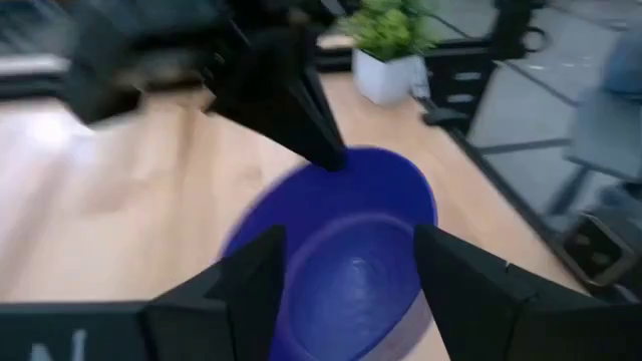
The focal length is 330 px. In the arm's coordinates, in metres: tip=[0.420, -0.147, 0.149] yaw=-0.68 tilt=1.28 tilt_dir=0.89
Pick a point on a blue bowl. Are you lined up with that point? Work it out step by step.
Blue bowl: at (351, 211)
Going straight down, the gripper lands at: (345, 334)
Gap right in the picture ≈ 0.005 m
Gap up in the picture ≈ 0.058 m
Picture right, in the arm's axes = (cos(yaw), sin(yaw)) = (cos(-0.68), sin(-0.68)) = (0.778, -0.629)
Picture up, in the arm's axes = (-sin(yaw), cos(yaw)) = (0.629, 0.778)
Move = gap right × picture right + gap up × picture up = 0.005 × (0.778, -0.629) + 0.058 × (0.629, 0.778) = (0.040, 0.042) m
New position = tip + move = (0.420, -0.147) + (0.040, 0.042) = (0.460, -0.105) m
Distance to move = √(0.040² + 0.042²) = 0.058 m
Lined up (within 0.02 m)? 0.058 ≥ 0.02, so no
